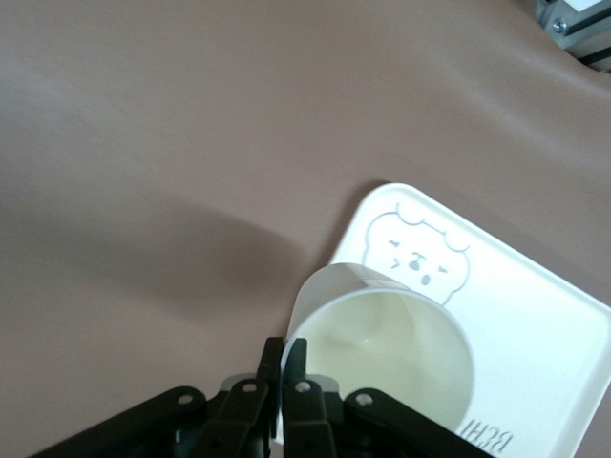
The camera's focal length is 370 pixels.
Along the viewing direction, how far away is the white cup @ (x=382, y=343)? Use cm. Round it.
I'd estimate 21 cm.
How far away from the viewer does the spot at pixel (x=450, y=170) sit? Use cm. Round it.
The spot at pixel (x=450, y=170) sits about 30 cm away.
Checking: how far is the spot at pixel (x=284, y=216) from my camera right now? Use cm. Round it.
That's 28 cm.
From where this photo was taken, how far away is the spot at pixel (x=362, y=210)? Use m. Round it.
About 0.28 m from the camera.
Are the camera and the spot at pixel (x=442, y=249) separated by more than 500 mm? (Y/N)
N
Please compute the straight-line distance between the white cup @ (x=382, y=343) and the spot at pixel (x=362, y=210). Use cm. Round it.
They're about 11 cm apart.
